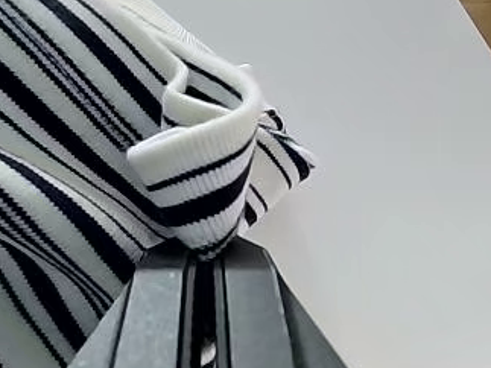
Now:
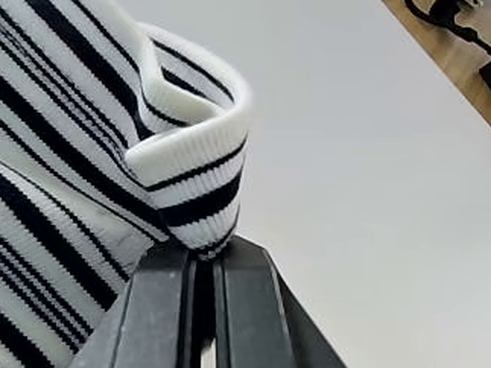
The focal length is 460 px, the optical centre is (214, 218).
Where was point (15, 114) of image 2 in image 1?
moved
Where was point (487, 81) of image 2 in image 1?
out of view
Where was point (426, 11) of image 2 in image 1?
out of view
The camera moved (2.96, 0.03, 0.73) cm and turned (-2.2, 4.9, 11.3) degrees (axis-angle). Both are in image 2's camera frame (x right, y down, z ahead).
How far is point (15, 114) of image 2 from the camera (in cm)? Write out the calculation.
Same point in image 1: it moved, so can't triangulate
Depth by eye: about 10.6 cm
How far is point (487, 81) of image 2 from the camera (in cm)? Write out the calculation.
Same point in image 1: out of view, so can't triangulate
Depth by eye: about 38.3 cm
